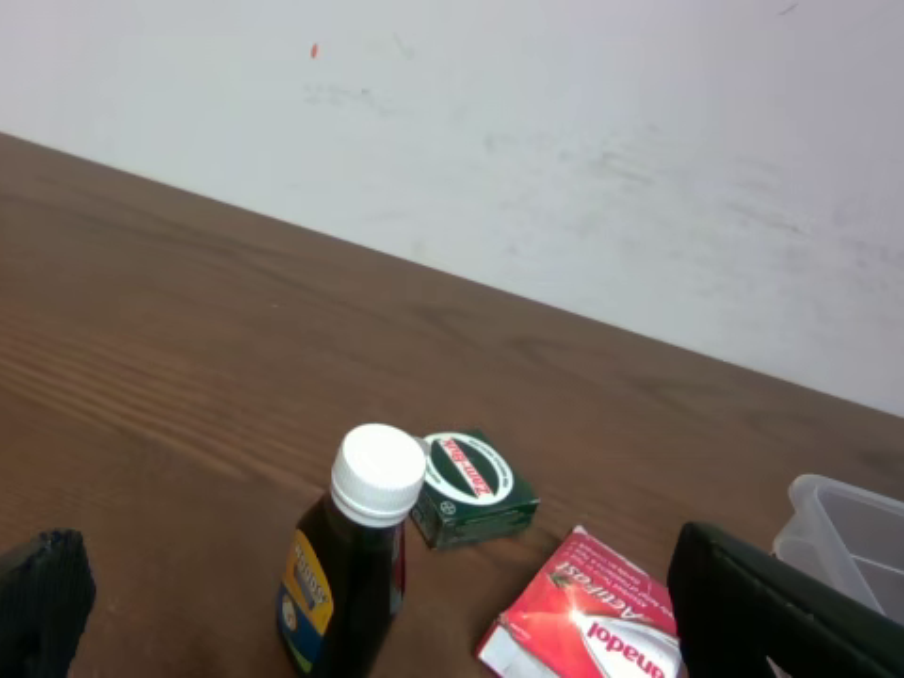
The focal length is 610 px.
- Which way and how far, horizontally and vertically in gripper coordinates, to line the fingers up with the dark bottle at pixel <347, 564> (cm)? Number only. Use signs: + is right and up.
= [-0.6, -8.5]
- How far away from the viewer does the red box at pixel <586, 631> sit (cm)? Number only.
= 25.4
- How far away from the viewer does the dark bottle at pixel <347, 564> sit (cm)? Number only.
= 20.5
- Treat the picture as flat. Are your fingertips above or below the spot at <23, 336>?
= below
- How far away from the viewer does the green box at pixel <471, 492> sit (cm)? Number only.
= 32.0
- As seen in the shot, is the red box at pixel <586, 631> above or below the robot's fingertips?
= below
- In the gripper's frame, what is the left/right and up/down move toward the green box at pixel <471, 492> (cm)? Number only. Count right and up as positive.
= [5.6, -14.0]
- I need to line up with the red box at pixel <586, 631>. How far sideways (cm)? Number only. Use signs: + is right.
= 9.3
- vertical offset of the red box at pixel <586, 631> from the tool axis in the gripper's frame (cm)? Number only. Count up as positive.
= -14.8
